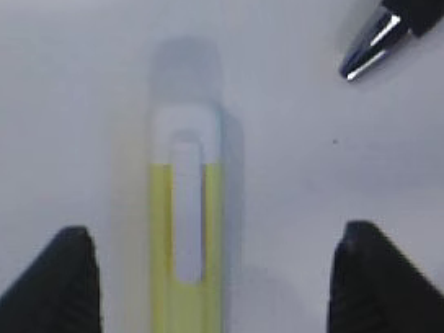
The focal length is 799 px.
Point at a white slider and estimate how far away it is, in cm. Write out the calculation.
Location: (188, 225)
Endpoints: (177, 277), (190, 105)
Apparent size = sqrt((190 - 177)^2 + (277 - 105)^2) = 172 px
Physical size: about 3.6 cm
Depth = focal length * physical size / apparent size = 799 * 3.6 / 172 = 16.7 cm
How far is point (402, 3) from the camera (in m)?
0.160
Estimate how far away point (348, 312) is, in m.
0.106
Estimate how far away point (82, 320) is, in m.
0.103
